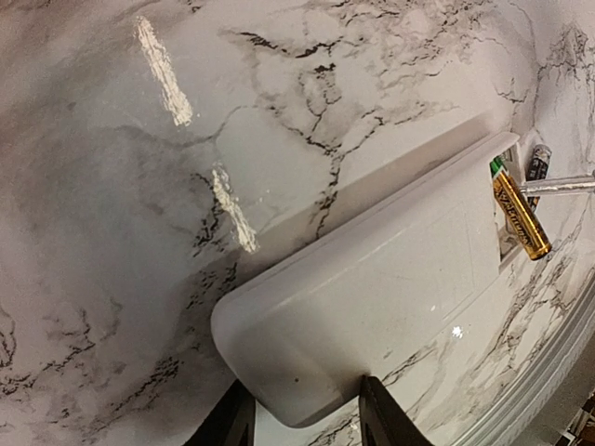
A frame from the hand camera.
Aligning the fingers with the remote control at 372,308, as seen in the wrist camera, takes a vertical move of three centimetres up.
